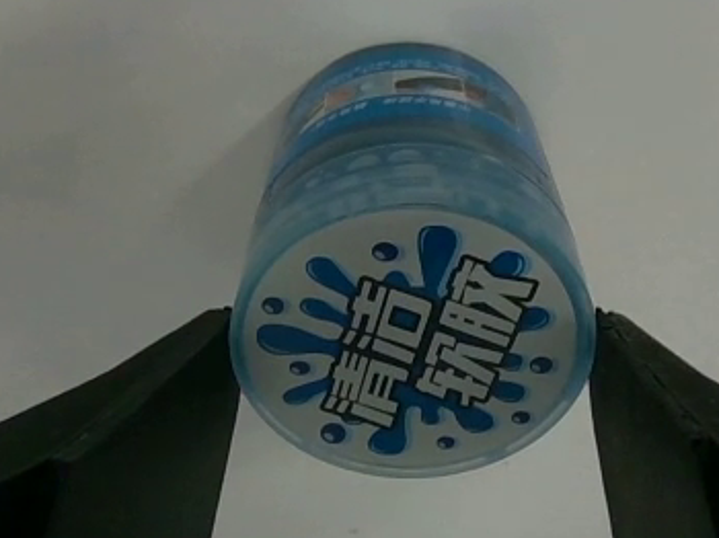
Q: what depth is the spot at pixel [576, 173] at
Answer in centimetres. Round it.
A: Roughly 19 cm from the viewpoint.
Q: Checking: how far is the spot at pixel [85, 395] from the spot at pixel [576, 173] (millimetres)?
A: My estimate is 131 mm.
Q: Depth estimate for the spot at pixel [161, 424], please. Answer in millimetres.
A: Around 112 mm.
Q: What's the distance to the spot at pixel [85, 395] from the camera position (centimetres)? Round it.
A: Somewhere near 11 cm.
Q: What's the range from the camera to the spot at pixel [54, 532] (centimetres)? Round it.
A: Approximately 8 cm.
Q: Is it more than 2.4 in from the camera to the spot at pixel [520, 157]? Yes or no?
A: Yes.
